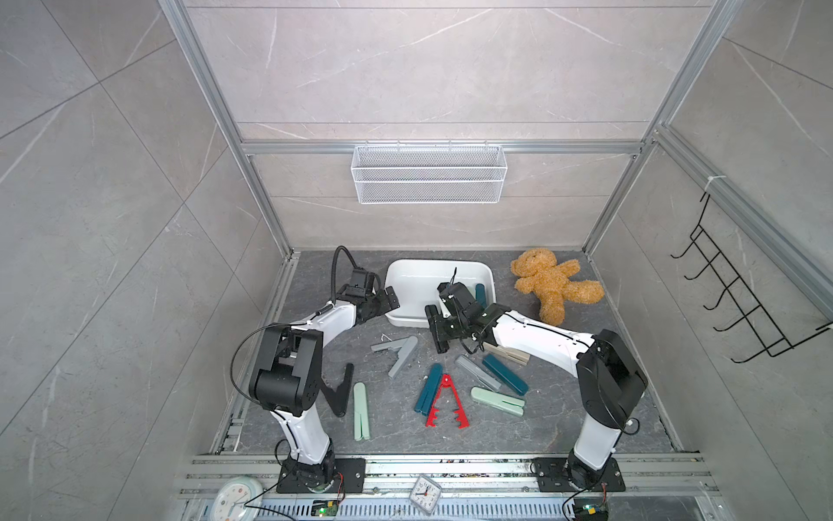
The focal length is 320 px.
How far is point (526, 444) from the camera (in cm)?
80.1
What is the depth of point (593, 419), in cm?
51.6
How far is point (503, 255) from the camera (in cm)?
122.1
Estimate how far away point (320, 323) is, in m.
0.57
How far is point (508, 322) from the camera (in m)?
0.62
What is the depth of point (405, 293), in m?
1.14
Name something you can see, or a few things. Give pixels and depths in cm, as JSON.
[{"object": "grey closed pliers", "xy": [484, 377], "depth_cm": 87.4}, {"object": "red open pliers", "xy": [446, 381], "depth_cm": 87.6}, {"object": "teal closed pliers", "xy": [425, 403], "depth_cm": 84.2}, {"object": "grey open pliers", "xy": [405, 347], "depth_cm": 94.8}]
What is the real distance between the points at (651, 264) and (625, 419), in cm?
67.1
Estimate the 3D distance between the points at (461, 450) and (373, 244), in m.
0.79
